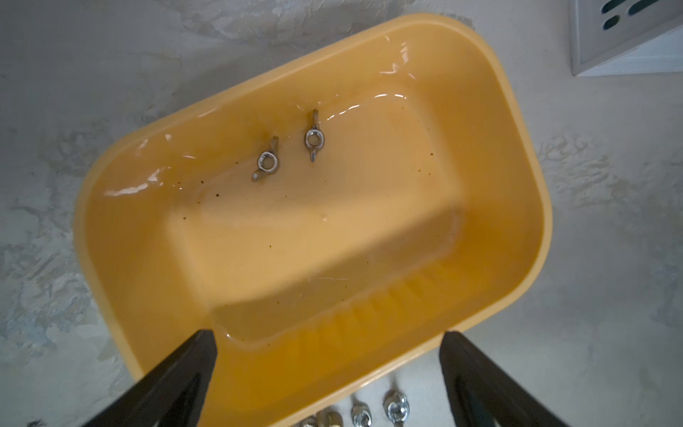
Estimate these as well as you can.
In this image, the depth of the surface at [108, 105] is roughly 17cm.
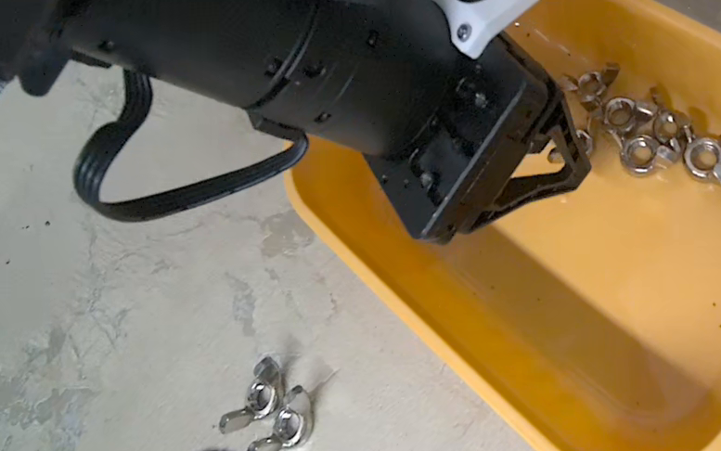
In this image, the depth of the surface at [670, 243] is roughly 28cm.
